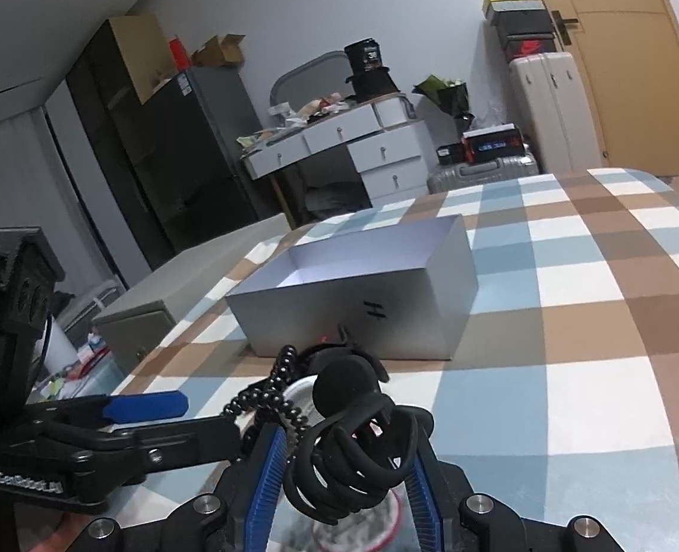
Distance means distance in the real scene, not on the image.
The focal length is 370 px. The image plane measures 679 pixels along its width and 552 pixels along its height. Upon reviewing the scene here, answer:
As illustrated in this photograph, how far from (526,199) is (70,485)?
1.756 feet

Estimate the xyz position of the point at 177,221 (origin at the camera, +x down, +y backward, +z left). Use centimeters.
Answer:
(-42.0, -243.2, 115.0)

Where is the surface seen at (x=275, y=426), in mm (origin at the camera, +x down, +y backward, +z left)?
(47, -107, 21)

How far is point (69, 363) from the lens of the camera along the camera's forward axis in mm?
1006

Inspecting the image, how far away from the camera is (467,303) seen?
0.25 m

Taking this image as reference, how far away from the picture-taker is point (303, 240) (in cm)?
65.2

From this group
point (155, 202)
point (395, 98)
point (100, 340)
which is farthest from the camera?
point (155, 202)

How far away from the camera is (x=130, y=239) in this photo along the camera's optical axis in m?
2.72

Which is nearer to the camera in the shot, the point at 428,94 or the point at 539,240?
the point at 539,240

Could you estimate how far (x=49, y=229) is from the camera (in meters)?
2.56

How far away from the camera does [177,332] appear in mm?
481

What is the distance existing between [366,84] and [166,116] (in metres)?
1.25

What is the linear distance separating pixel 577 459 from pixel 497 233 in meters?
0.30

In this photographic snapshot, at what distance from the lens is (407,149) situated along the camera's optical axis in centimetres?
166.0

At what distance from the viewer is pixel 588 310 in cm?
20.4

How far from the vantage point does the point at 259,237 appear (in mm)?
720

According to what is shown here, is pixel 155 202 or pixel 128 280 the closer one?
pixel 155 202

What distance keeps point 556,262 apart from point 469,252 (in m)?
0.09

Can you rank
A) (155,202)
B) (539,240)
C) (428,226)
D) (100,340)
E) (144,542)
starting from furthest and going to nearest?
(155,202), (100,340), (539,240), (428,226), (144,542)

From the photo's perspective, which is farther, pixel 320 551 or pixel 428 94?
pixel 428 94

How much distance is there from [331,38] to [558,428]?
2.33 m

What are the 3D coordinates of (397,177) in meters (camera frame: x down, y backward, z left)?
(-0.491, -1.748, -0.278)

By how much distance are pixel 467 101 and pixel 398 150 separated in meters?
0.50
